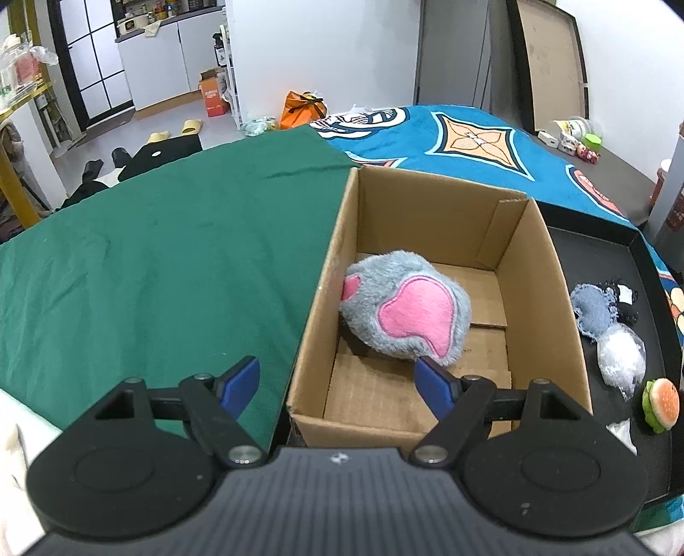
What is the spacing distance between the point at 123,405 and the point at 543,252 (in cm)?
24.4

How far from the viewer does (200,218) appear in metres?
0.372

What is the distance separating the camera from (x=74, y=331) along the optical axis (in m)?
0.269

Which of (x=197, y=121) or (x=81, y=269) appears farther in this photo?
(x=197, y=121)

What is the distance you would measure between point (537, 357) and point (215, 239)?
33.7 centimetres

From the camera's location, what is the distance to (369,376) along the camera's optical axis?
217mm

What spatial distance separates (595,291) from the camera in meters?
0.246

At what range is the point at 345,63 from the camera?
125.1cm

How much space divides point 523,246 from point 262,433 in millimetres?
244

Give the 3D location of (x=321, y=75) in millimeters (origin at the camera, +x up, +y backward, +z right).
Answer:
(987, -1271, -76)

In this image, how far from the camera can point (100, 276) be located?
31.9 centimetres

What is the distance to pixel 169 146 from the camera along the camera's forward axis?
3.283ft

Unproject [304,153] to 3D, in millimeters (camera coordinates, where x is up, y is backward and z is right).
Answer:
(201, -457, -51)

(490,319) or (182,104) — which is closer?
(490,319)

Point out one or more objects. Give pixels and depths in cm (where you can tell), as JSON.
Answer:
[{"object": "open cardboard box", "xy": [543, 274], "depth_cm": 18.4}, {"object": "burger toy", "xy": [661, 404]}]

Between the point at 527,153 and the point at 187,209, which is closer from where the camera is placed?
the point at 187,209

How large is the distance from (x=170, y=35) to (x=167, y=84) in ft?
1.328

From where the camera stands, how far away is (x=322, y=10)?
1.015 metres
